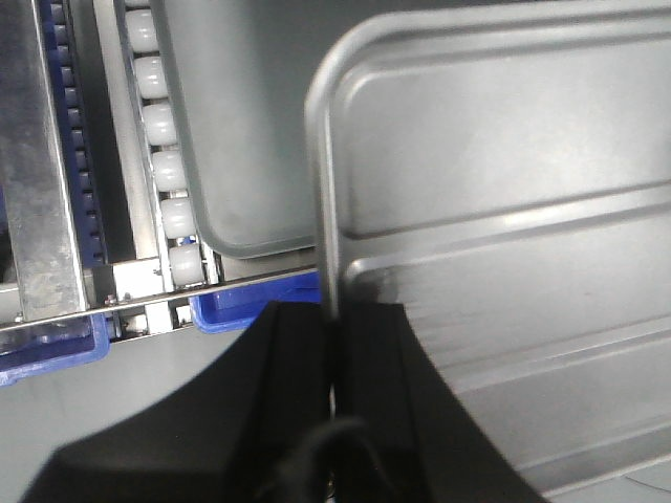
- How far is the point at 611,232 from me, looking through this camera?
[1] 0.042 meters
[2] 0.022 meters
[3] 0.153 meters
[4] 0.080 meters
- 3
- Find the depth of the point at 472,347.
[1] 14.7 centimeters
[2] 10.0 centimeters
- 1
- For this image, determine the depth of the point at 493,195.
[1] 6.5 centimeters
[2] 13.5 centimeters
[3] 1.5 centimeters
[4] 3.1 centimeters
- 2
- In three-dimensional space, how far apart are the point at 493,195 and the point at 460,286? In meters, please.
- 0.026 meters
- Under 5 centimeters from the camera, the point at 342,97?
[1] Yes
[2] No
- 2
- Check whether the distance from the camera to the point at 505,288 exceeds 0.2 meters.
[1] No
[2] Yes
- 1
